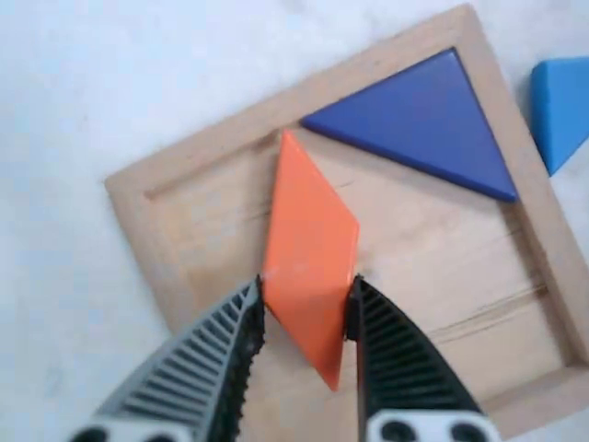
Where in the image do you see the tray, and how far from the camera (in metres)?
(158, 250), 0.130 metres

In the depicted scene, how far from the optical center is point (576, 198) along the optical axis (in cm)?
12.9

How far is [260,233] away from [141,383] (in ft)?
0.19

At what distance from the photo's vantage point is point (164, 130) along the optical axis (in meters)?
0.14

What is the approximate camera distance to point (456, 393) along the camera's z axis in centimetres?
8.1

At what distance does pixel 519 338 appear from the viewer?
0.13m

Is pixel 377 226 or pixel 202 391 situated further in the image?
pixel 377 226

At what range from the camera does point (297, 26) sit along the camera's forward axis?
0.13 meters

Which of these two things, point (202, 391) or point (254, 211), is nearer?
point (202, 391)

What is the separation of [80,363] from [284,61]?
0.390 ft

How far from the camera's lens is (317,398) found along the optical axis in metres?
0.13

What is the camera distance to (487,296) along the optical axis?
12.8 cm

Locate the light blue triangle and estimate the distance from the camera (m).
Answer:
(557,105), 0.120 m

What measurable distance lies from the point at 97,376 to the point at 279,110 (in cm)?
10.5

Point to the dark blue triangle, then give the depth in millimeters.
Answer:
[428, 121], 121 millimeters

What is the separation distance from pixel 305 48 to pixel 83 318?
0.11 m

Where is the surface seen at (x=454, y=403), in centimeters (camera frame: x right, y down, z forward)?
(3.0, 3.4, 7.9)

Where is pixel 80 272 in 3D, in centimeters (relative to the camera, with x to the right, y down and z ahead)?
(-7.0, 1.7, 13.7)

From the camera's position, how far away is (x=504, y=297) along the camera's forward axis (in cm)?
12.8

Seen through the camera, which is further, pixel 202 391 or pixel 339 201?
pixel 339 201
